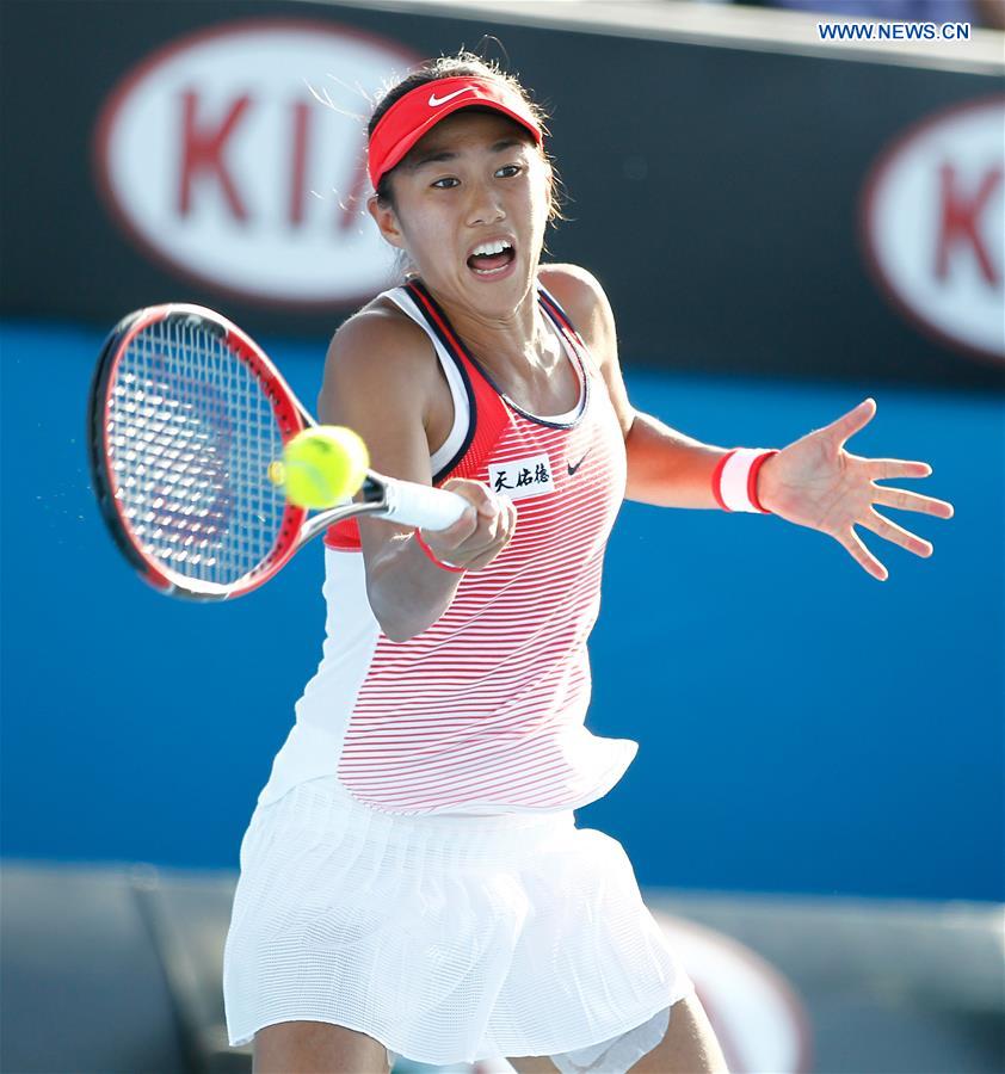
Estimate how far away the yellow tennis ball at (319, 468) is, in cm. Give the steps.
Endpoints: (279, 468), (369, 468)
Actual size: about 7.8 cm
Size in the image = 369 - 279 = 90 px
Focal length: about 16940 px
Distance = focal length * actual size / size in the image = 16940 * 7.8 / 90 = 1468.1 cm
